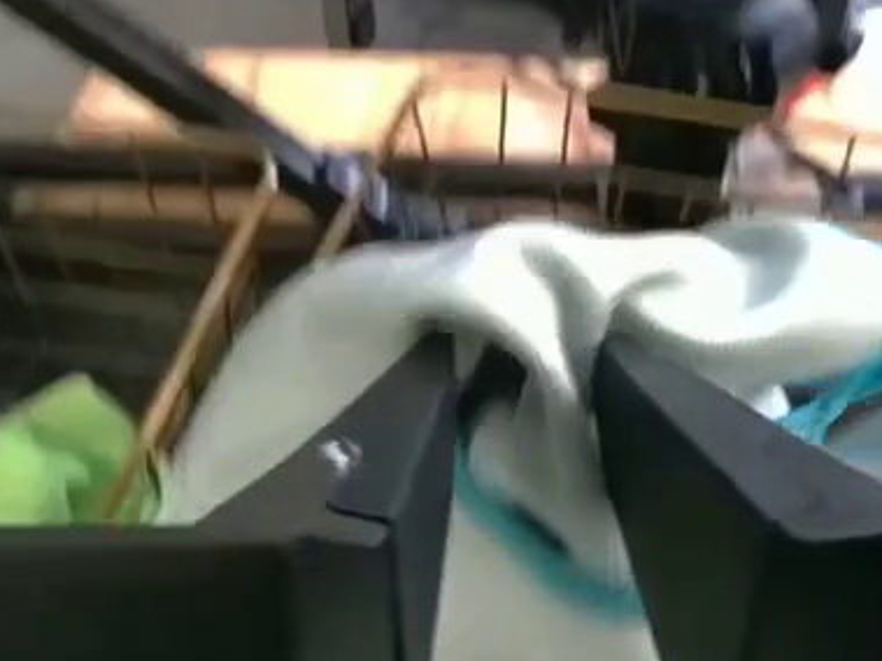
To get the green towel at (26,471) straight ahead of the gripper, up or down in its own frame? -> Down
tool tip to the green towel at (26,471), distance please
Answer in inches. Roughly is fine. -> About 9 inches
